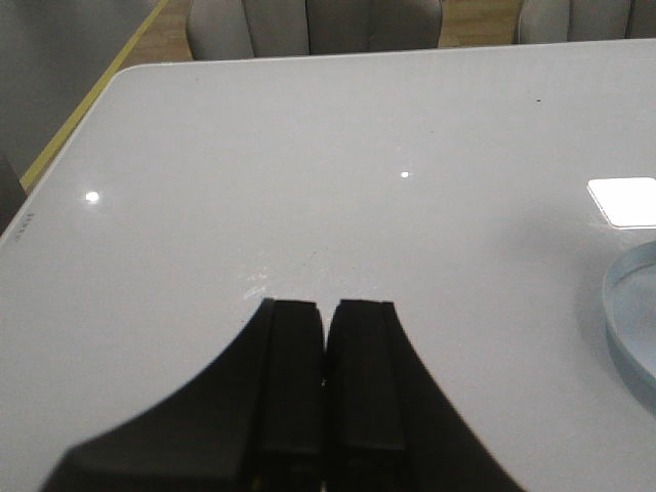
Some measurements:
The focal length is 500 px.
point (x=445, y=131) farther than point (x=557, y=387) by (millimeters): 264
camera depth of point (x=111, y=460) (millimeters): 61
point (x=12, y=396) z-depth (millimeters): 390
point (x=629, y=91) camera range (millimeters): 676
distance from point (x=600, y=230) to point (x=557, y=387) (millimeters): 188
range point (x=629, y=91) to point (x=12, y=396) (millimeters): 770
